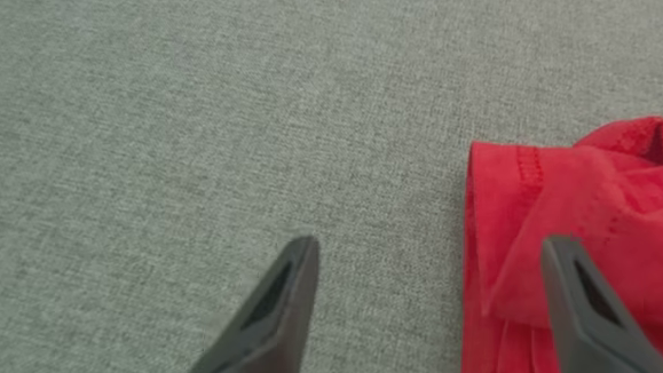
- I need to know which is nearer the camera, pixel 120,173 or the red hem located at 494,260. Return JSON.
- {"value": "red hem located at 494,260"}
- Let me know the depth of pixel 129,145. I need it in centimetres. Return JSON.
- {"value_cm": 16.9}
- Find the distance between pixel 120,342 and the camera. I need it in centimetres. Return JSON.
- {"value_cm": 13.7}
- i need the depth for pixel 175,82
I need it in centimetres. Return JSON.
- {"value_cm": 18.6}
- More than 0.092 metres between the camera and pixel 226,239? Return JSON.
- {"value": true}
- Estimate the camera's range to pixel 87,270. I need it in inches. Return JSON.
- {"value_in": 5.8}
